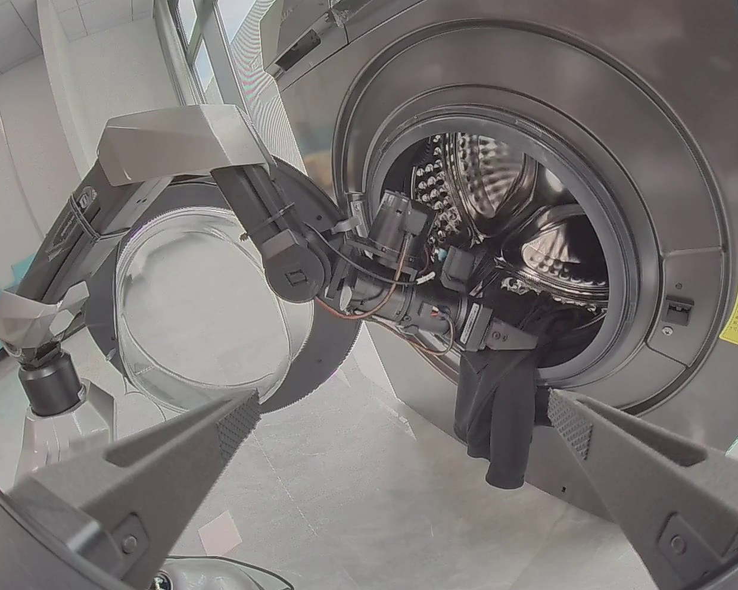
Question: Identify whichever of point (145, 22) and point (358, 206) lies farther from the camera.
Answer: Point (145, 22)

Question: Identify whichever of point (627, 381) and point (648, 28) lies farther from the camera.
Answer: Point (627, 381)

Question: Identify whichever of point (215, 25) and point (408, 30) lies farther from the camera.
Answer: Point (215, 25)

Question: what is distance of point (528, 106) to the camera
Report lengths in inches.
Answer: 6.8 inches

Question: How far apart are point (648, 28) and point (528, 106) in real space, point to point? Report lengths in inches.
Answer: 3.8 inches

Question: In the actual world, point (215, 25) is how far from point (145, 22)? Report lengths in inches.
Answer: 75.5 inches

